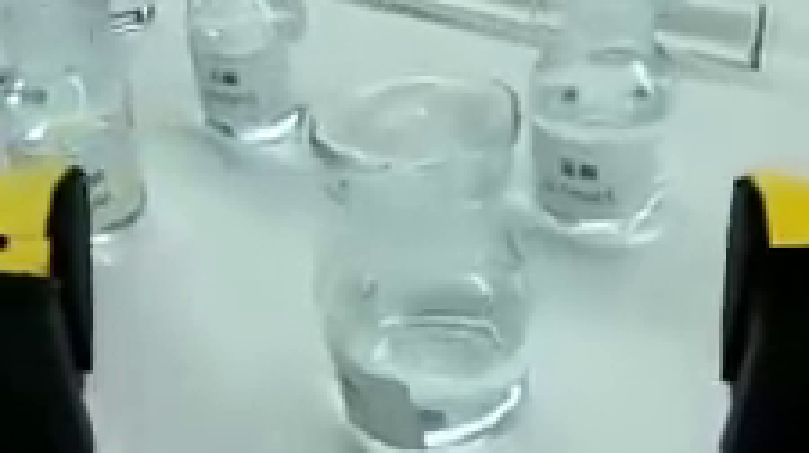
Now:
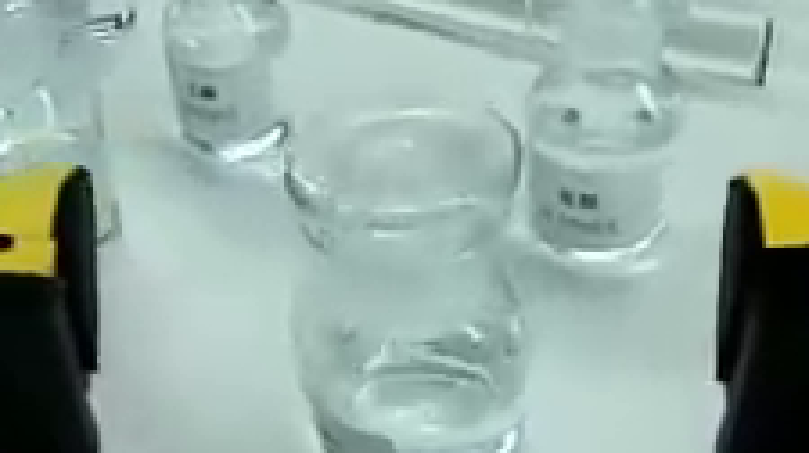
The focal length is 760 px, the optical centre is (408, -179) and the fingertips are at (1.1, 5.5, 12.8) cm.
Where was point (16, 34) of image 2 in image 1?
[49, 23]
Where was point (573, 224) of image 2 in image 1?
[574, 195]
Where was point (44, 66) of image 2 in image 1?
[77, 54]
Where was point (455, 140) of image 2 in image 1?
[462, 107]
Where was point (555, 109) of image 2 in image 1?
[555, 89]
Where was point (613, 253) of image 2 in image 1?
[612, 223]
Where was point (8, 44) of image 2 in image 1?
[43, 33]
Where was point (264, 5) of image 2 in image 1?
out of view
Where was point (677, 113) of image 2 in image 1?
[671, 91]
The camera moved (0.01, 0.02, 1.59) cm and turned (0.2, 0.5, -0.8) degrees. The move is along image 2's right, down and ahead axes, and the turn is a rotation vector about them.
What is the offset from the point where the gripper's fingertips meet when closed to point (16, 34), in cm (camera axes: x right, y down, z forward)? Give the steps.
Same point in image 1: (49, 23)
Lens distortion: too large to triangulate
Estimated depth: about 18.1 cm
Right of the camera: about -10.7 cm
Down from the camera: about 5.8 cm
From the fingertips = (right, down, depth) - fingertips = (-10.7, 5.8, 18.1) - (1.1, 5.5, 12.8) = (-11.8, 0.3, 5.3) cm
Between the fingers? no
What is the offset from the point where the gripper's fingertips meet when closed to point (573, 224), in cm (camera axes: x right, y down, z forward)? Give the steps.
Same point in image 1: (574, 195)
Lens distortion: too large to triangulate
Estimated depth: about 18.9 cm
Right of the camera: about 4.6 cm
Down from the camera: about 11.4 cm
From the fingertips = (right, down, depth) - fingertips = (4.6, 11.4, 18.9) - (1.1, 5.5, 12.8) = (3.5, 5.9, 6.1) cm
Between the fingers? no
